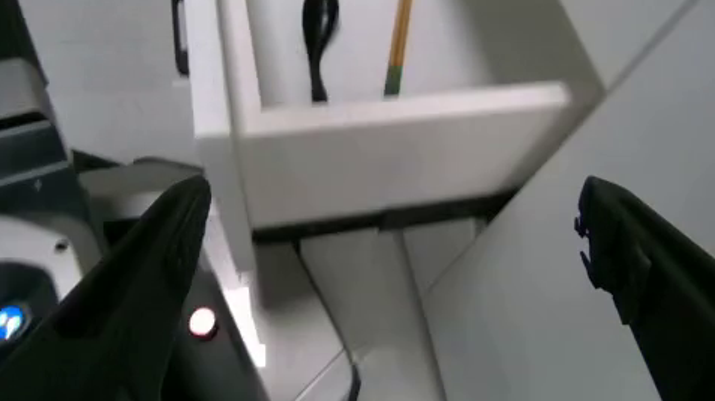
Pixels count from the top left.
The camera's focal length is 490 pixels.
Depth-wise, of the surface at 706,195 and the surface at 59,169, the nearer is the surface at 706,195.
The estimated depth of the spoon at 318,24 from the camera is 46.9 centimeters.
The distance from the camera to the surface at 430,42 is 50.3 centimeters.
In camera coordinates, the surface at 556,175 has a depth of 31.1 centimeters.
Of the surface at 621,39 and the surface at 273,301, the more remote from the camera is the surface at 273,301.
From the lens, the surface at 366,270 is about 75.7 centimeters away.
